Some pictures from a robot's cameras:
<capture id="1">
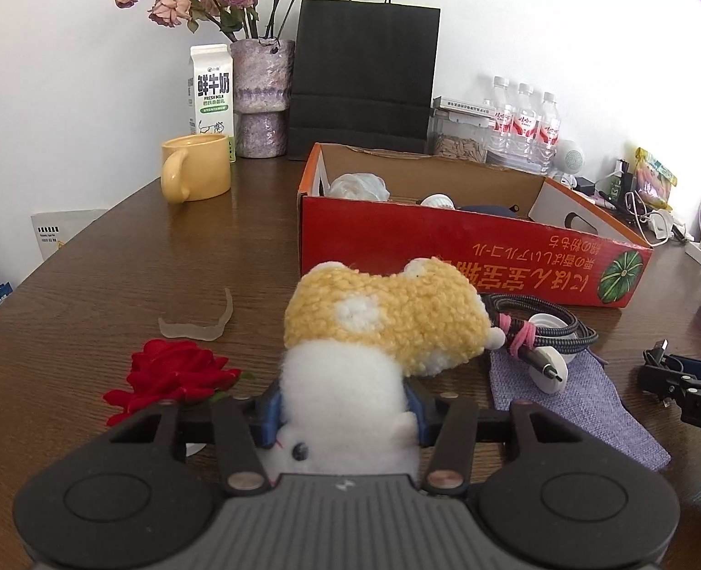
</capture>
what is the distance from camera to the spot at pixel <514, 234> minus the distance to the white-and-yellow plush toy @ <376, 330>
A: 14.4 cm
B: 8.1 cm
B
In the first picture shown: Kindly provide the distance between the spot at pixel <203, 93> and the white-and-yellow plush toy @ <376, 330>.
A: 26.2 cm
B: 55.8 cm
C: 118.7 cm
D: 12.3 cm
B
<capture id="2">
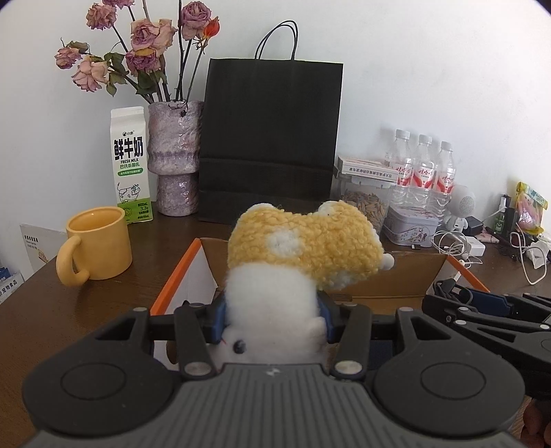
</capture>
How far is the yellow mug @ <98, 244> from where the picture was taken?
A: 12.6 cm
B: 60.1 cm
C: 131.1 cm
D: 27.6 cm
D
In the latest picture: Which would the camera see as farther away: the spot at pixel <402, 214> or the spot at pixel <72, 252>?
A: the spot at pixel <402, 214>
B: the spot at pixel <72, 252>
A
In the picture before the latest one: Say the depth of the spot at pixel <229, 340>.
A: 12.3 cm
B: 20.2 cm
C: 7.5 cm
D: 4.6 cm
B
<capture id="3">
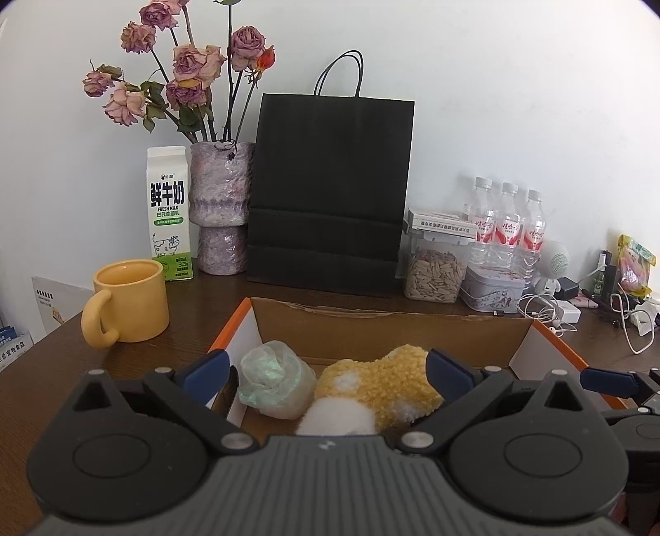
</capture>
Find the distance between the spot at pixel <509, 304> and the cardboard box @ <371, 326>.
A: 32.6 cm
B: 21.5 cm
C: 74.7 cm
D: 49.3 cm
A
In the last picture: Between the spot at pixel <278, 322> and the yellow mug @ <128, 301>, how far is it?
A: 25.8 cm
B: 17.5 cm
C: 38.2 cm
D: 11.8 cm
B
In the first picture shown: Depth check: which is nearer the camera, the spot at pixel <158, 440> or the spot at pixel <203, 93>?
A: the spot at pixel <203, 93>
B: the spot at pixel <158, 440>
B
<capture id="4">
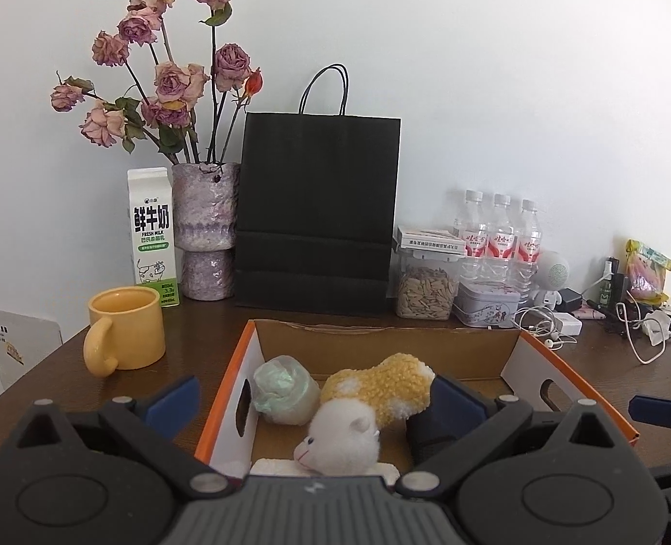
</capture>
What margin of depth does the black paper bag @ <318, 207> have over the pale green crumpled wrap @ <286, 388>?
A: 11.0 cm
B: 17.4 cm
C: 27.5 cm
C
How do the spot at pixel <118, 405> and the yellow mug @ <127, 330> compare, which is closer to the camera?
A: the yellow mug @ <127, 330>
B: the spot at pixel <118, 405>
B
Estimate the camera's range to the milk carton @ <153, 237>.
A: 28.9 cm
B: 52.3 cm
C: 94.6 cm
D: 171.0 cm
B
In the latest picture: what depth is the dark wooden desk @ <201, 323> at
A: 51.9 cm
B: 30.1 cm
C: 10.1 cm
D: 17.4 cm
A
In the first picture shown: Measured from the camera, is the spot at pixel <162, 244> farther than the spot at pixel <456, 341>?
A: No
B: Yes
B
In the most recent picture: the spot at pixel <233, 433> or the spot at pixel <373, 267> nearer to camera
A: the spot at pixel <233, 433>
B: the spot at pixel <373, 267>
A
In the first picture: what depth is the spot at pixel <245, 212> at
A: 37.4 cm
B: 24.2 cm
A
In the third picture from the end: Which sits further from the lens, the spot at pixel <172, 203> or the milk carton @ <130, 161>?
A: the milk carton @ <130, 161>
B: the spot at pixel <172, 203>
B
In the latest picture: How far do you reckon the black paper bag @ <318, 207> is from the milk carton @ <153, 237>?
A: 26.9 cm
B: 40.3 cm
A
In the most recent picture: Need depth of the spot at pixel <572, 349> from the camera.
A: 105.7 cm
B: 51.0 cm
B
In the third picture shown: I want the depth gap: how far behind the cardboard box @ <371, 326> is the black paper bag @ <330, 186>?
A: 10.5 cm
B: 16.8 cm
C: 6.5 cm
B
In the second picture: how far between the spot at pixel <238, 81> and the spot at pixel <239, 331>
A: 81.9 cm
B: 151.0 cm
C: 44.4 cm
C
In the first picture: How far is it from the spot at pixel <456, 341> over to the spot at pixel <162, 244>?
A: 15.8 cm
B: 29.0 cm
B
